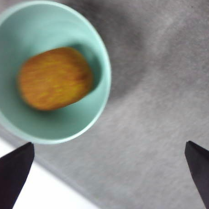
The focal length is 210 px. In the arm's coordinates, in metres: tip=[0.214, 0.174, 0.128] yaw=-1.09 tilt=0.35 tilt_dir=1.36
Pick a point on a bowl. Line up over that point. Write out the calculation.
Bowl: at (1, 35)
Going straight down, the gripper lands at: (135, 112)
Gap right in the image ≈ -0.118 m
Gap up in the image ≈ 0.075 m
Image right, in the arm's axes = (cos(yaw), sin(yaw)) = (cos(-1.09), sin(-1.09)) = (0.462, -0.887)
Image up, in the arm's axes = (-sin(yaw), cos(yaw)) = (0.887, 0.462)
Move = gap right × image right + gap up × image up = -0.118 × (0.462, -0.887) + 0.075 × (0.887, 0.462) = (0.012, 0.139) m
New position = tip + move = (0.214, 0.174) + (0.012, 0.139) = (0.226, 0.313) m
Distance to move = √(0.012² + 0.139²) = 0.140 m
Already lined up (within 0.02 m)? 0.140 ≥ 0.02, so no
